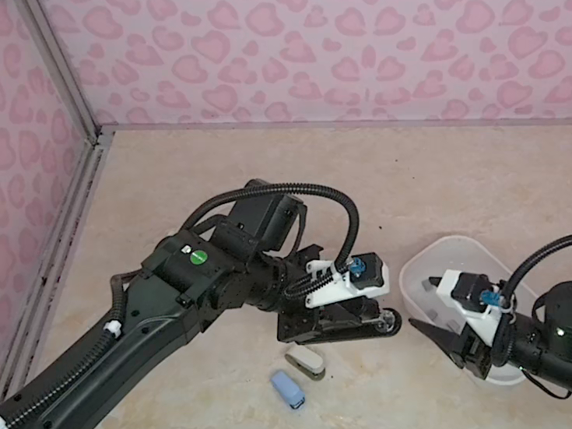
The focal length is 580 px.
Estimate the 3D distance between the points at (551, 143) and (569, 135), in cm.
4.5
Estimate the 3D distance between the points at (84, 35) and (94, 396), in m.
0.83
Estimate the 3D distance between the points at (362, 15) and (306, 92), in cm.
21.2
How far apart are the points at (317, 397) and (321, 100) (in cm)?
60.3
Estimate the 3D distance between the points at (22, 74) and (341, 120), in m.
0.61
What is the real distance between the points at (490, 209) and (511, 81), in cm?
28.0
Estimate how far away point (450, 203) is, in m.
1.10
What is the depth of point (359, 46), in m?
1.13
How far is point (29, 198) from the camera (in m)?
1.06
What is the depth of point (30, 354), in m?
0.95
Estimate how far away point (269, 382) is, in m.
0.88
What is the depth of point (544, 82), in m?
1.20
